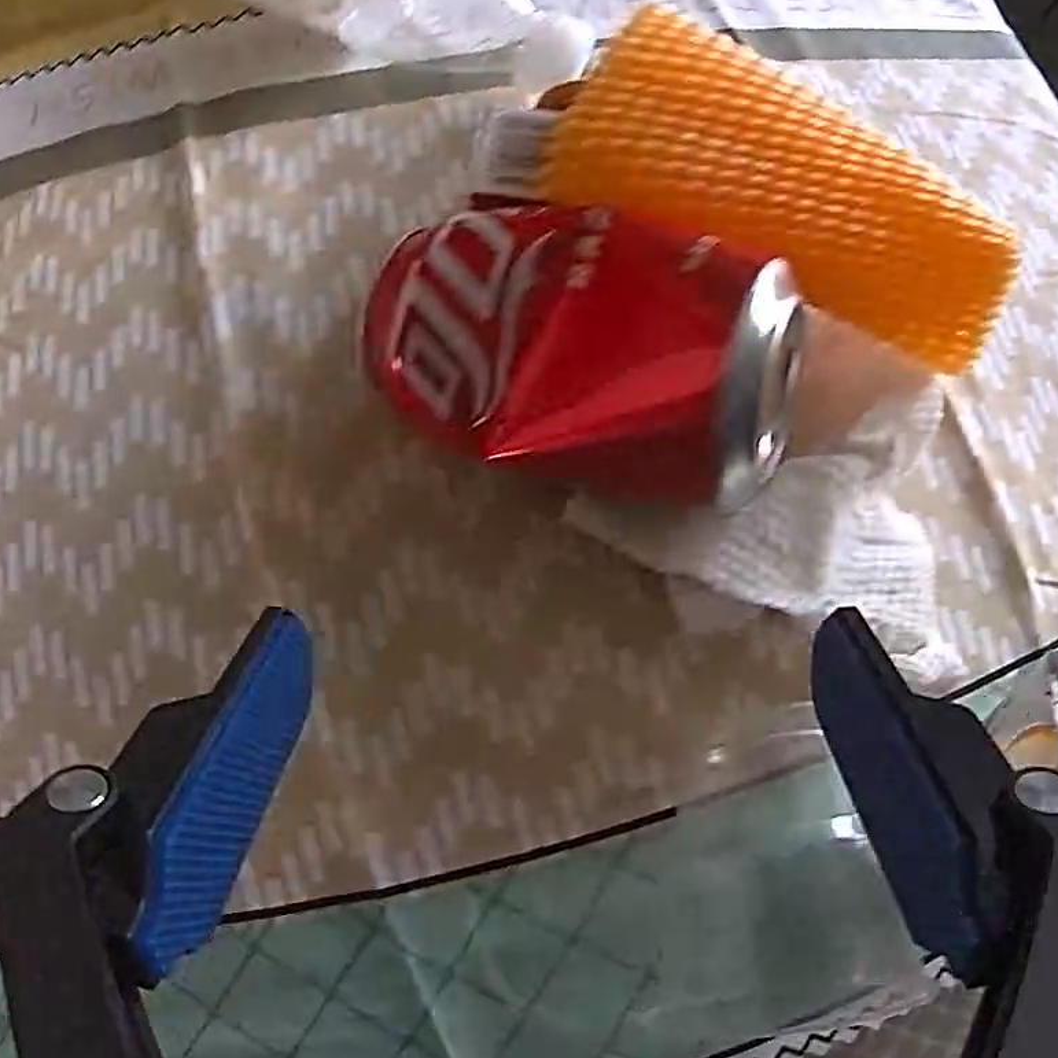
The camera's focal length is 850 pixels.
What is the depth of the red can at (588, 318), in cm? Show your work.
True size ≈ 7.1 cm
Endpoints: (546, 479), (616, 214)
Apparent size = √((616 - 546)² + (479 - 214)²) = 274 px
Distance = focal length × true size / apparent size = 850 × 7.1 / 274 = 22.0 cm
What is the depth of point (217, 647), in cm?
22.7
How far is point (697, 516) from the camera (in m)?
0.21
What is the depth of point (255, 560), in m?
0.24
